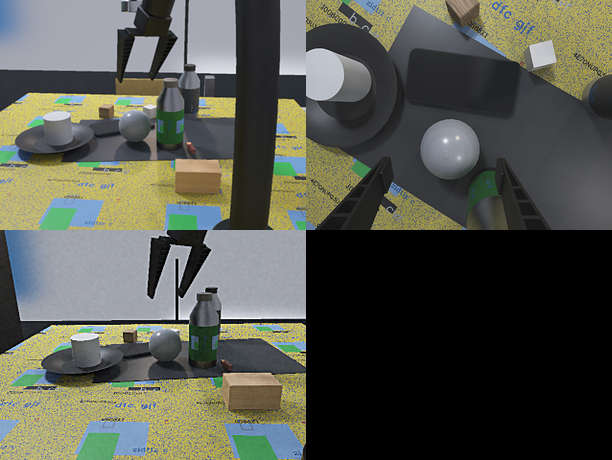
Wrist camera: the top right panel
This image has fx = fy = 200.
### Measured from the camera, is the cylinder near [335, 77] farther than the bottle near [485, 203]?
Yes.

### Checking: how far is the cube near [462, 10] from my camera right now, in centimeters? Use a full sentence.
The distance between the lens and the cube near [462, 10] is 23.2 cm.

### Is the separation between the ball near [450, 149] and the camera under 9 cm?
No.

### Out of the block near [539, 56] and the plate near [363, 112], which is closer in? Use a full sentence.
Out of the block near [539, 56] and the plate near [363, 112], closest to the camera is the block.

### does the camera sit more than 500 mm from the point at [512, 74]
No.

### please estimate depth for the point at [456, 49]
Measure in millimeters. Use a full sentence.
The estimated depth of the point at [456, 49] from the camera is 263 mm.

